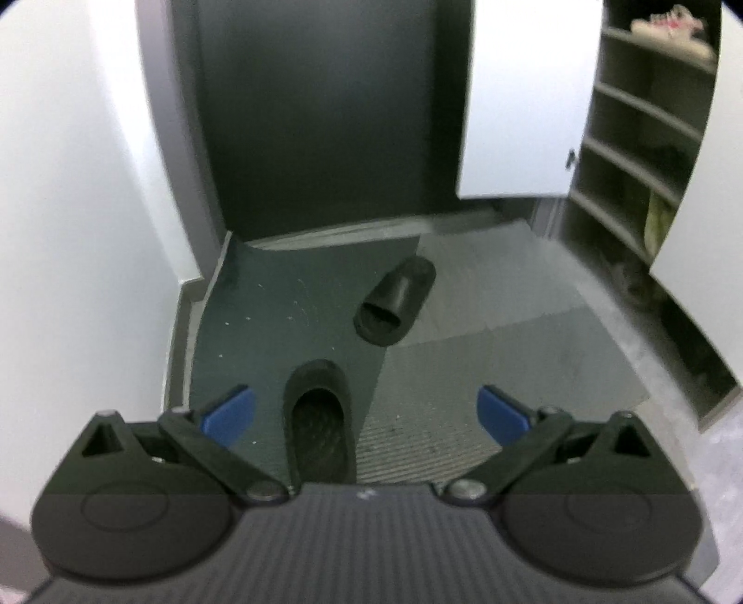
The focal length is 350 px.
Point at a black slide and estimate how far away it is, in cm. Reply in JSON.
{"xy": [388, 313], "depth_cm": 74.9}
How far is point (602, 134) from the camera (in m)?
0.724
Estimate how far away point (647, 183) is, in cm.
59.3
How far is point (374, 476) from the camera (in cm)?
51.9
